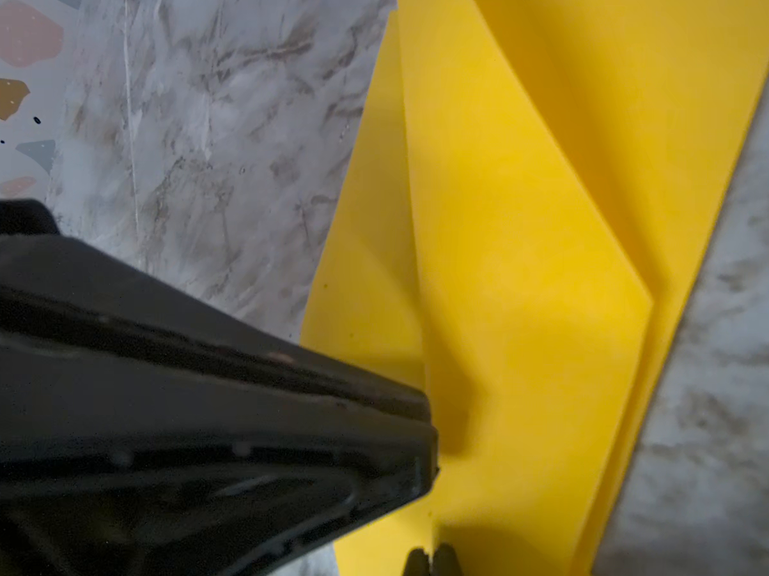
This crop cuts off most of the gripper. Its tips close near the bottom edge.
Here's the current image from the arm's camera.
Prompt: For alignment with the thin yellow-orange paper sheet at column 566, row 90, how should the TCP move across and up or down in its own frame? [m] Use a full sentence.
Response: The sideways and vertical offset from the gripper's axis to the thin yellow-orange paper sheet at column 566, row 90 is 0.028 m to the right and 0.088 m up.

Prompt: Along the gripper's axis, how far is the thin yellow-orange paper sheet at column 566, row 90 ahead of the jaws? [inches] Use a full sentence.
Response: The fingertips would draw level with the thin yellow-orange paper sheet at column 566, row 90 after a forward move of 1.3 in.

